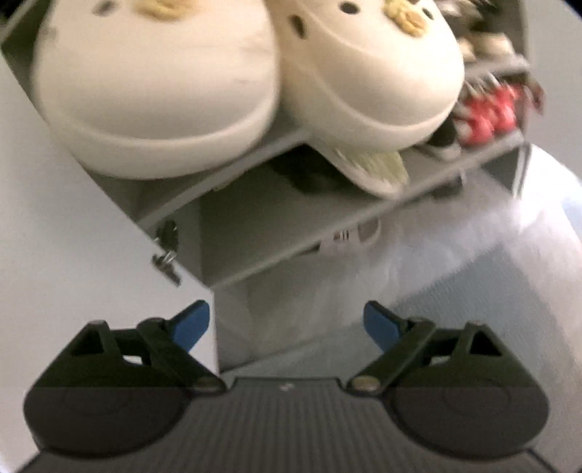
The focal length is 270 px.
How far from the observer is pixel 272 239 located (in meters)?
0.49

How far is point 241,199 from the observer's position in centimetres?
57.9

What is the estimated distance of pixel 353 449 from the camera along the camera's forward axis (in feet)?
0.12

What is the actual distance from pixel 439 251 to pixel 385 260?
13.4cm

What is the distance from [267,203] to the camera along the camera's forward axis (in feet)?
1.78

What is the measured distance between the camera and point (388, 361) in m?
0.07

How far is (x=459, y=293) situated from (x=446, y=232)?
0.17 metres

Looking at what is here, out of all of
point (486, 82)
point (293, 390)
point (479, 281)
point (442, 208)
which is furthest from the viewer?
point (442, 208)

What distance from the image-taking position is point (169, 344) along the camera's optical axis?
7.5 centimetres

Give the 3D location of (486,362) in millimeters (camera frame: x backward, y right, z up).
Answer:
(-57, 56, -35)

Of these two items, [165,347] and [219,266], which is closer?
[165,347]

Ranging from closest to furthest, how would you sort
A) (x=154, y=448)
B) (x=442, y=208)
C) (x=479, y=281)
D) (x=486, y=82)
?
(x=154, y=448)
(x=486, y=82)
(x=479, y=281)
(x=442, y=208)

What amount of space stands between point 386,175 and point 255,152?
205 millimetres

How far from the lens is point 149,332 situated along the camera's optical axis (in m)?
0.08

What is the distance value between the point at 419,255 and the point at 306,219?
29.2 cm

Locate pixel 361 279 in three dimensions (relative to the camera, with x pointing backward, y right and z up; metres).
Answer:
(-0.596, 0.153, -0.089)

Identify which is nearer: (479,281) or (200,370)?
(200,370)

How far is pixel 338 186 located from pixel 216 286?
291 millimetres

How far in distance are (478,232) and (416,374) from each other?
64.1 cm

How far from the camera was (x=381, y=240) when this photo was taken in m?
0.64

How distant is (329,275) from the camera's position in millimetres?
634

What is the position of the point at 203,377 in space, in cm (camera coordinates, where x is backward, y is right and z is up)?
(-6.1, -2.4, -3.6)

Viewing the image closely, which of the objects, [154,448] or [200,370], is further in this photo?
[200,370]
